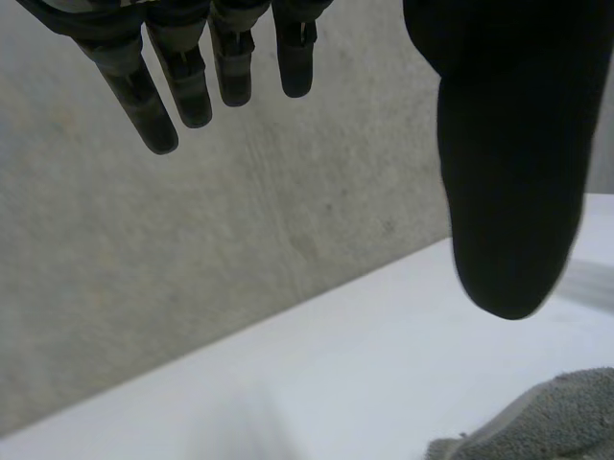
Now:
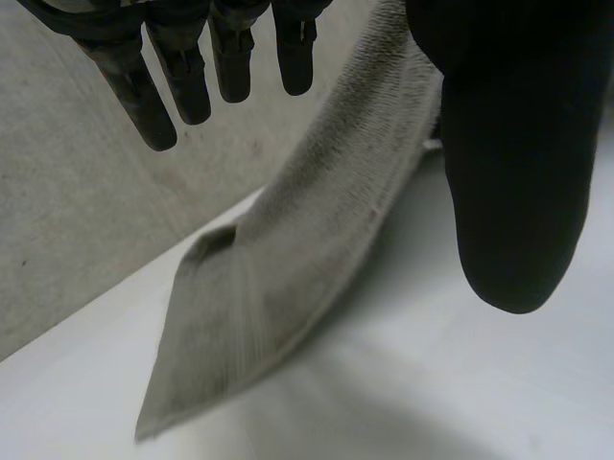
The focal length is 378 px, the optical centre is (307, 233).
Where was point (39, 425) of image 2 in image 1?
out of view
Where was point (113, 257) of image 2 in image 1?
[241, 307]
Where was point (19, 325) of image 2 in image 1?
[157, 350]
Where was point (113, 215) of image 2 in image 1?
[250, 270]
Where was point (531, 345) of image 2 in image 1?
out of view
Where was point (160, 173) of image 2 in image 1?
[298, 239]
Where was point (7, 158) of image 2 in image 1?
[182, 210]
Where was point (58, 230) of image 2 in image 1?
[204, 276]
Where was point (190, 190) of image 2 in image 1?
[320, 257]
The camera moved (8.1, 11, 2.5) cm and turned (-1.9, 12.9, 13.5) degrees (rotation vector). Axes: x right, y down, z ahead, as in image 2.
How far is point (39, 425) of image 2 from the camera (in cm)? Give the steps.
Same point in image 1: out of view, so can't triangulate
Depth by eye ≈ 31.4 cm
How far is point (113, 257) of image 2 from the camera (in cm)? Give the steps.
Same point in image 1: (241, 307)
Lens distortion: small
Corrected for the turn = (241, 307) rotated by (1.9, -12.9, -13.5) degrees = (169, 323)
Parallax in y = 323 − 257 = 66 px
Pixels from centre = 323 − 233 = 90 px
Depth = (focal length × move down − pixels from centre × move ahead) / parallax = (378 × 11 − 90 × 2.5) / 66 = (4158 − 225) / 66 = 3933 / 66 = 59.6 cm
